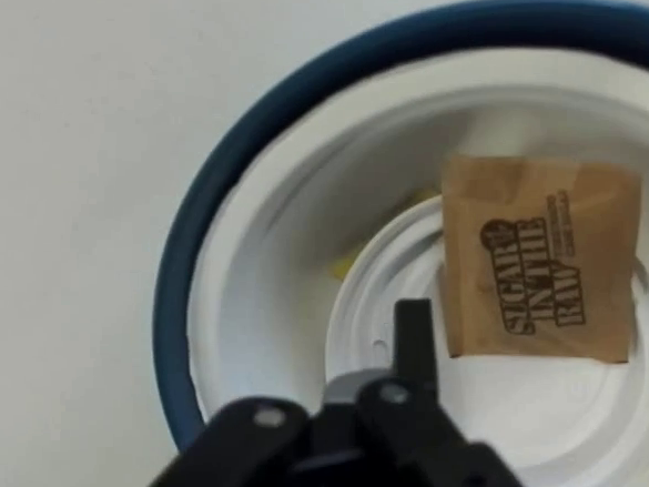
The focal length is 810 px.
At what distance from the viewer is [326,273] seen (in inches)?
8.80

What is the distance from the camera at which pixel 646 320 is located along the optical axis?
21.7 cm

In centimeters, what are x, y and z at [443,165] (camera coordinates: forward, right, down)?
(19.9, 3.0, -1.9)

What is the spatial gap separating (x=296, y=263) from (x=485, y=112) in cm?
6.6

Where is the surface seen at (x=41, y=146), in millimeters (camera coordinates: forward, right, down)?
(257, -85, -29)

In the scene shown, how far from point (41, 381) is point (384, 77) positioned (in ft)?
0.607

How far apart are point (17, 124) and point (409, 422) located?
185 mm

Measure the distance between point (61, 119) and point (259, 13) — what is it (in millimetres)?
70

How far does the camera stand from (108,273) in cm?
27.1

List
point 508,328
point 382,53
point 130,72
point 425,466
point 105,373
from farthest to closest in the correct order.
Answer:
point 105,373, point 130,72, point 508,328, point 382,53, point 425,466

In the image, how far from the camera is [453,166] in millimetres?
182

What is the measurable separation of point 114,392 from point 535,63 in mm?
193

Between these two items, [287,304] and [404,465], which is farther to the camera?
[287,304]

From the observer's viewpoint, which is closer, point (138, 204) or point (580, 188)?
point (580, 188)

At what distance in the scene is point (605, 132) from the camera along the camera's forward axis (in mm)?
174

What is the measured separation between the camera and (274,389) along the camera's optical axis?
21.8 centimetres

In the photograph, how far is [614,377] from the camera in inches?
8.83

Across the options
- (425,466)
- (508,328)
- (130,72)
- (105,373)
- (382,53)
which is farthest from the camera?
(105,373)

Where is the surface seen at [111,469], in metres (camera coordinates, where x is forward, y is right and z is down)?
(0.304, -0.077, 0.082)

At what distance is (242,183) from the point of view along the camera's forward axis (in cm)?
18.7

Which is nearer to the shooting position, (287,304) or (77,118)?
(287,304)

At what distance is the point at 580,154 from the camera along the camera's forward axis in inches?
7.25

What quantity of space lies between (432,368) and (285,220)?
0.076 metres
